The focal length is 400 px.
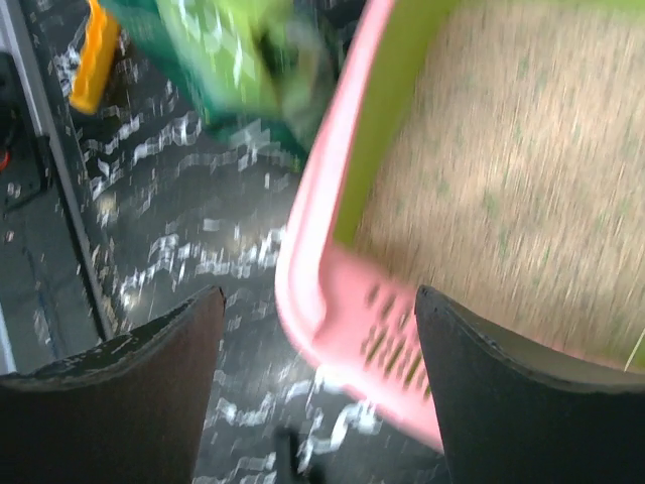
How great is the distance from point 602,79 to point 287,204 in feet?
0.890

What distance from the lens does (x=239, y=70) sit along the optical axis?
0.213m

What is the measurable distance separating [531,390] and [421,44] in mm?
318

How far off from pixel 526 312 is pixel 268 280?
217 millimetres

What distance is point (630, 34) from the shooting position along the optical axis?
0.973 ft

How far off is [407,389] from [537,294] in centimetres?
12.9

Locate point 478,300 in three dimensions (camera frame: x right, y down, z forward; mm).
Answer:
(116, 42, 302)

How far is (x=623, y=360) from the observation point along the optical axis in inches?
10.93

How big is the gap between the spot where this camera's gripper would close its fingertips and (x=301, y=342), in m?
0.124

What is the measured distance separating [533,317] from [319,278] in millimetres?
166

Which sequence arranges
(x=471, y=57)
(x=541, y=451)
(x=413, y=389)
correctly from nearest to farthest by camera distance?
(x=541, y=451), (x=413, y=389), (x=471, y=57)

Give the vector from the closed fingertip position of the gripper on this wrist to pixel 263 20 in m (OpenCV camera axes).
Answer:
(-0.028, -0.126, 0.037)

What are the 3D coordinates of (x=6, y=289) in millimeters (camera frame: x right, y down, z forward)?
(-373, 51, 455)

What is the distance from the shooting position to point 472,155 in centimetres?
31.3

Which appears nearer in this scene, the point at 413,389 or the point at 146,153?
the point at 413,389

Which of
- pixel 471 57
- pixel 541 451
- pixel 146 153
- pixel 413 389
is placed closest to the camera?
pixel 541 451

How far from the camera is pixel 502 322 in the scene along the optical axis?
0.976ft

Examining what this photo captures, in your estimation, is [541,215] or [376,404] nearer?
[376,404]

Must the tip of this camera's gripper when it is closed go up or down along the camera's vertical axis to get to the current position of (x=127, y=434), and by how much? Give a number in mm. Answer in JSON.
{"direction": "down", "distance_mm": 17}

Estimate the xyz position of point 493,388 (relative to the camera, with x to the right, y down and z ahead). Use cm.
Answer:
(3.5, 3.0, 8.3)

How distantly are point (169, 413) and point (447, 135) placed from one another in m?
0.298

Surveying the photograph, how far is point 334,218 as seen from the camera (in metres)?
0.243

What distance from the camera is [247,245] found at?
377 millimetres

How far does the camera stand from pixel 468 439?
0.097 m

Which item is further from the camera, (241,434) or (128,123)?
(128,123)

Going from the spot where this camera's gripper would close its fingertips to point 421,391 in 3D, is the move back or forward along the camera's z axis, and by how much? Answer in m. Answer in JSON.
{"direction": "forward", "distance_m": 0.083}

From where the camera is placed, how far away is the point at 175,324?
10.4 centimetres
